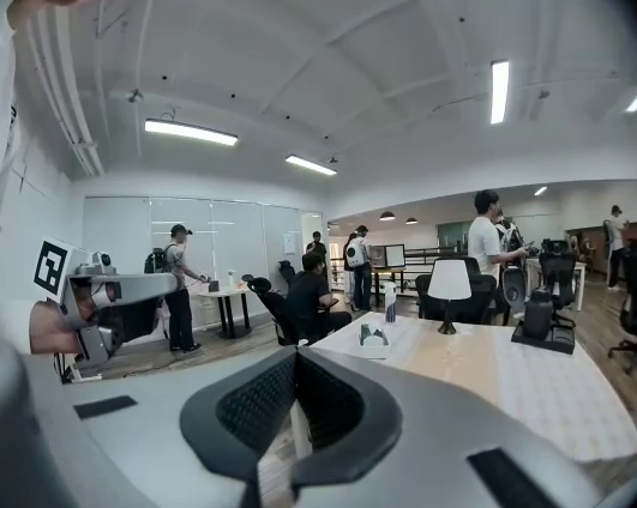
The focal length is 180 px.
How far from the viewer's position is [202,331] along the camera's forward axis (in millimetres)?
2654

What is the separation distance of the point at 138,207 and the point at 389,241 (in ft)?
20.81

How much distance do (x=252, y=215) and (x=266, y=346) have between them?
2624 mm

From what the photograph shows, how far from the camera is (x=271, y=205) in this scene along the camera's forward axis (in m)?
3.99

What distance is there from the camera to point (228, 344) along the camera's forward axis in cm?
225.7

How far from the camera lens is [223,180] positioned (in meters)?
3.22

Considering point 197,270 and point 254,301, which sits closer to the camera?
point 197,270

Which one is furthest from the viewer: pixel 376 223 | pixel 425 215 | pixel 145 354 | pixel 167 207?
pixel 376 223

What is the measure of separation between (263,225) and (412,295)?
3.73 metres

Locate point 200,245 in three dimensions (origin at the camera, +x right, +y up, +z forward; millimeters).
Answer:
(-2103, 173, 2871)

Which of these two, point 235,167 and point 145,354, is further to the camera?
point 235,167

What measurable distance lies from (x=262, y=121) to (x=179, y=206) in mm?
2098

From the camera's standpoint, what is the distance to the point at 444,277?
784 mm

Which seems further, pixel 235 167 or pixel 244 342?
pixel 235 167

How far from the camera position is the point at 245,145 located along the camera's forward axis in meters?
3.30

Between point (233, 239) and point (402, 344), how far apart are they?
336.7cm

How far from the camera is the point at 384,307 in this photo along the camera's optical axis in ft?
11.27

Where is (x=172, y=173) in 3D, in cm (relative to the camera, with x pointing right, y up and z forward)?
(-258.8, 148.8, 251.5)

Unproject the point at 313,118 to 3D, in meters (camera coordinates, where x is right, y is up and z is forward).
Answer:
(-0.047, 2.592, 3.008)

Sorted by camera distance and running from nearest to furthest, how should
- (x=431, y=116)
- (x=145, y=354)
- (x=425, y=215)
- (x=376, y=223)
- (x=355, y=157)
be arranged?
1. (x=145, y=354)
2. (x=431, y=116)
3. (x=355, y=157)
4. (x=425, y=215)
5. (x=376, y=223)

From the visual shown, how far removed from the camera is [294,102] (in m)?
2.54

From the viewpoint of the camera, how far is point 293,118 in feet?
9.63

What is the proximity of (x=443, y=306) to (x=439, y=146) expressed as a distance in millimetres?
3547
